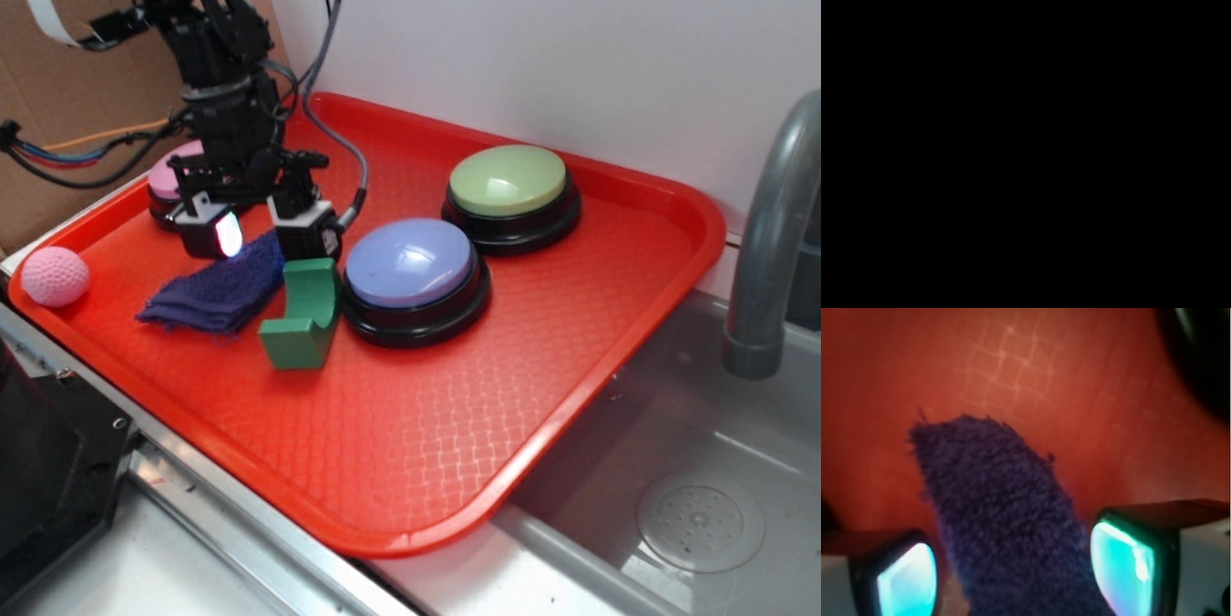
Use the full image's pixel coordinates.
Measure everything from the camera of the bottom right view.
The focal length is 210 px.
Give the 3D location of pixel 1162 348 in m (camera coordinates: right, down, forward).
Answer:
(0.053, -0.042, 0.071)

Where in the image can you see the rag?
(1007, 521)

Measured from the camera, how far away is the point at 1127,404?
73mm

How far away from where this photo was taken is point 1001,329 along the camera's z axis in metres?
0.069

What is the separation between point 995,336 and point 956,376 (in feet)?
0.061

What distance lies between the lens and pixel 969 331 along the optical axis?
69mm

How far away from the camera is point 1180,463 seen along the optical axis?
0.077m

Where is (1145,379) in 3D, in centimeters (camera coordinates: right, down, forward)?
(4.6, -3.1, 7.2)

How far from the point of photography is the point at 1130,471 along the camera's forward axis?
7.8cm

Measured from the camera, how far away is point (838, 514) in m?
0.079

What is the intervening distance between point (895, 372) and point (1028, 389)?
0.154 feet

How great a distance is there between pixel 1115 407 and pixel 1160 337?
0.031 metres

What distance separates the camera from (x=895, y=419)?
0.243 feet

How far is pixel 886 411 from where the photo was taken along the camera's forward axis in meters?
0.073

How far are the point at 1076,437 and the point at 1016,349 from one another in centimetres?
3.7
